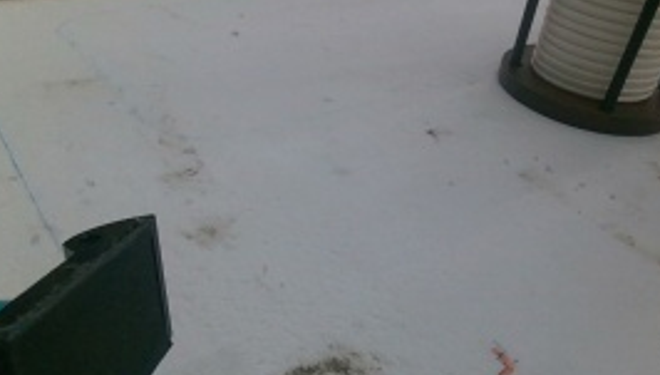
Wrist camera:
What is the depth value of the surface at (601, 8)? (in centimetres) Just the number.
27.1

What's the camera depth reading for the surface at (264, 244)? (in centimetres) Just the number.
18.9

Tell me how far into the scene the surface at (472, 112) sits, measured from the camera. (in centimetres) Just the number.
29.1

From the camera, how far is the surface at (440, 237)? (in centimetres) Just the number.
20.0

